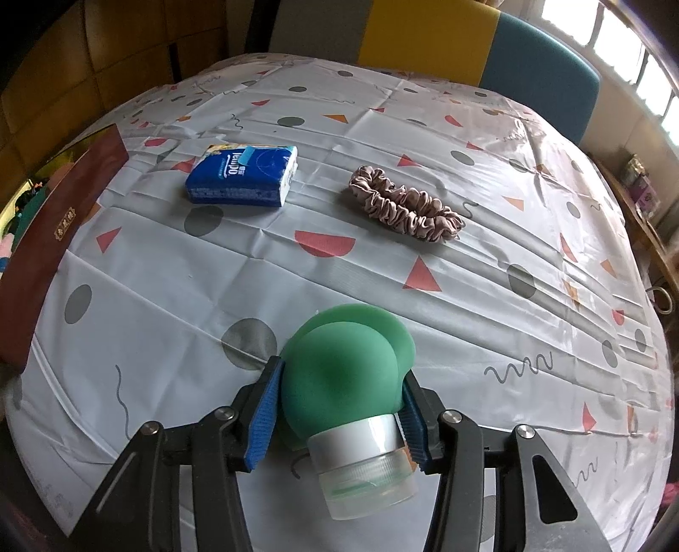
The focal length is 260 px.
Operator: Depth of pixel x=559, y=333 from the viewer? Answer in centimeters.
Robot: approx. 14.8 centimeters
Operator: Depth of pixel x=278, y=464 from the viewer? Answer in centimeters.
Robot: approx. 10.0 centimeters
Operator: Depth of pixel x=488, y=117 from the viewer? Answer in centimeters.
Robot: approx. 31.7 centimeters
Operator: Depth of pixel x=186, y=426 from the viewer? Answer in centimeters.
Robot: approx. 7.2 centimeters
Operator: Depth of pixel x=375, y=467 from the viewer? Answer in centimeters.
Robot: approx. 7.5 centimeters
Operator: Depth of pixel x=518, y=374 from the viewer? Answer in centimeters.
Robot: approx. 13.2 centimeters
